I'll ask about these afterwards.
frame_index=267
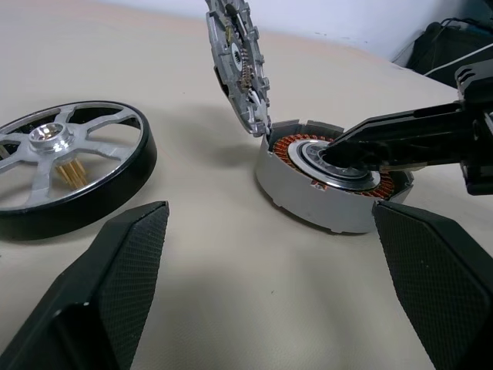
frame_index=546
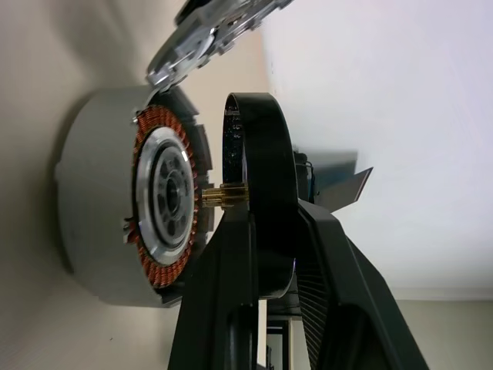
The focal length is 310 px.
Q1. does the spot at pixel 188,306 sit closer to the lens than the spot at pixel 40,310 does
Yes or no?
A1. Yes

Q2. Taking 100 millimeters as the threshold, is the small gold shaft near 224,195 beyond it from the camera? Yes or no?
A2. Yes

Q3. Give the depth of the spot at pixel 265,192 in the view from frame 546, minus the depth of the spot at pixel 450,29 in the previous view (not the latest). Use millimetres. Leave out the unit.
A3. -875

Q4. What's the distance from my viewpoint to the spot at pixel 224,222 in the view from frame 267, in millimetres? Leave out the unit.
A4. 162

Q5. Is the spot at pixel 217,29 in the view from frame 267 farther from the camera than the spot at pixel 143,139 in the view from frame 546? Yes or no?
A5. Yes

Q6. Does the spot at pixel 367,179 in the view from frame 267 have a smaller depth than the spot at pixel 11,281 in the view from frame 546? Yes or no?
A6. No

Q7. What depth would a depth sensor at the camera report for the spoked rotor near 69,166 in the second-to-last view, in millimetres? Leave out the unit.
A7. 141

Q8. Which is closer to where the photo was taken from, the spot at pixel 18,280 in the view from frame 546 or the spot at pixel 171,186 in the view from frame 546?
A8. spot at pixel 18,280 in the view from frame 546

